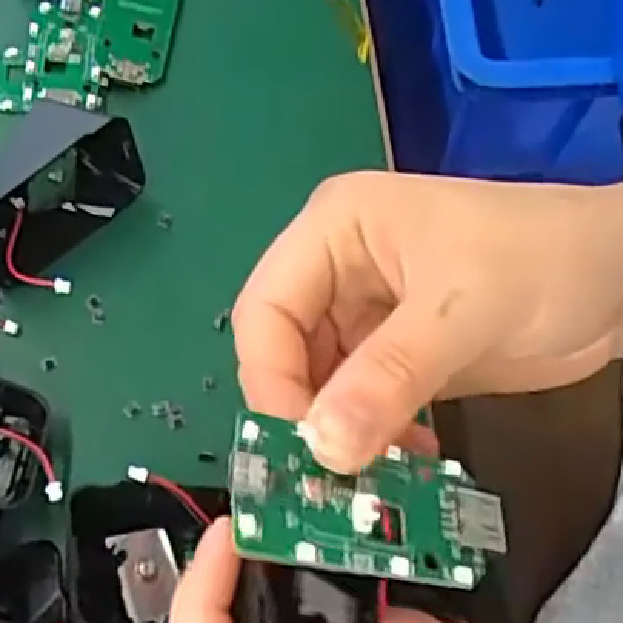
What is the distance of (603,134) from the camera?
0.631 metres

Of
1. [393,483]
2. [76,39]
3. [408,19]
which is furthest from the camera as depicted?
[408,19]

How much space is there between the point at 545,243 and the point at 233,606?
0.116 meters

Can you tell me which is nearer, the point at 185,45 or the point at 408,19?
the point at 185,45

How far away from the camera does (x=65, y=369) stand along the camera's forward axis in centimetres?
32.9

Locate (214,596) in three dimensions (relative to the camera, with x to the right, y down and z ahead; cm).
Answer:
(-2.1, 6.1, 20.4)

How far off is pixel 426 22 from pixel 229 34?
0.268 metres

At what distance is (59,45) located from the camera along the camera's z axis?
0.374 meters

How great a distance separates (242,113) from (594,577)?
9.21 inches

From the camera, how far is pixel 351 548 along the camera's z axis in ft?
0.668

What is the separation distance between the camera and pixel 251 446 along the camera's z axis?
20.5 centimetres

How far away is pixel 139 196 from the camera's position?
1.171ft

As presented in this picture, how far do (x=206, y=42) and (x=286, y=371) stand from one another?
218 mm

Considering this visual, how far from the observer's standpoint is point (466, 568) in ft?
0.696

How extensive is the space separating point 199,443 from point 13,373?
71mm

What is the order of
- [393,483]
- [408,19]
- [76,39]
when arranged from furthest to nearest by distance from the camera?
[408,19] → [76,39] → [393,483]

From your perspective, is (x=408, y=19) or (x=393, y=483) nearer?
(x=393, y=483)

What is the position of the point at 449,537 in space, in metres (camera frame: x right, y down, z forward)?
(0.030, 0.050, 0.217)

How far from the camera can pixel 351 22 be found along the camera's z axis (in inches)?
16.08

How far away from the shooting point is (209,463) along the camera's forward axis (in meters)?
0.322

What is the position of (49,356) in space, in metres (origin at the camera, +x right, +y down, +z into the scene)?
(-0.094, 0.016, 0.330)

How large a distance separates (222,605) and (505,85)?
41.3 cm
